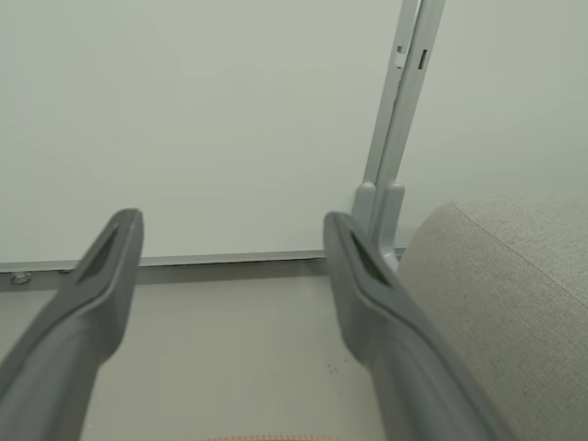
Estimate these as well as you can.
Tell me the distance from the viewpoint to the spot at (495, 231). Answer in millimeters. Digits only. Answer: 604
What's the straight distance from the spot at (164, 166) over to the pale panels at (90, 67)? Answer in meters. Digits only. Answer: 0.205
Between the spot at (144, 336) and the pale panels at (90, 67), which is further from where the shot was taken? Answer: spot at (144, 336)
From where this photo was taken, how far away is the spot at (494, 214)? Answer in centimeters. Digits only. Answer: 63.2
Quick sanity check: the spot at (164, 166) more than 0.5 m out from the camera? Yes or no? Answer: Yes
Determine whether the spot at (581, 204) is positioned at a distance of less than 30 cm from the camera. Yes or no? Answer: No
